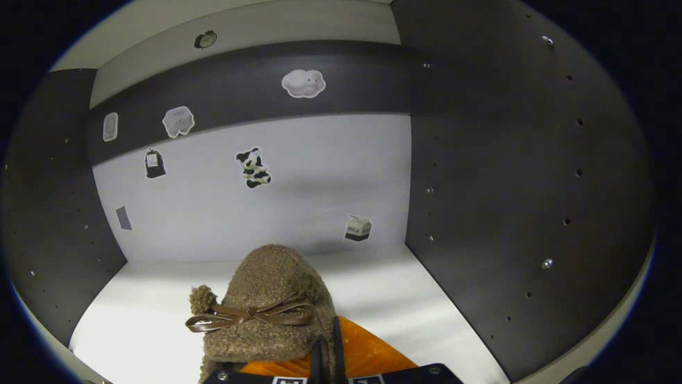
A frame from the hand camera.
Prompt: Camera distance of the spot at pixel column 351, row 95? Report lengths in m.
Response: 0.251

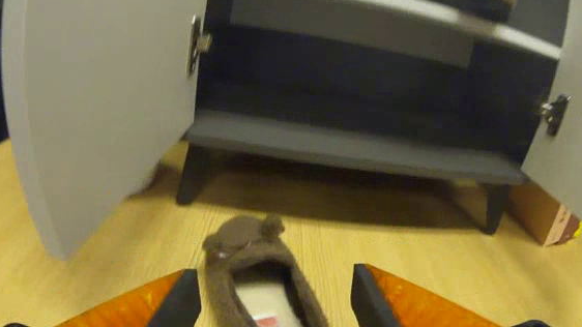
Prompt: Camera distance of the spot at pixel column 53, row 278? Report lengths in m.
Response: 0.279

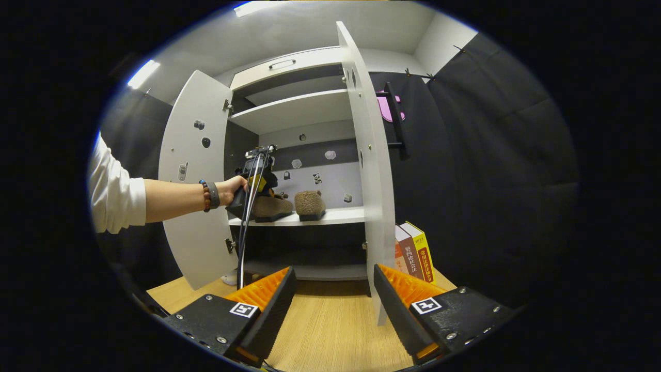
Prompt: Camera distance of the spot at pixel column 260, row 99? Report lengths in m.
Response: 0.624

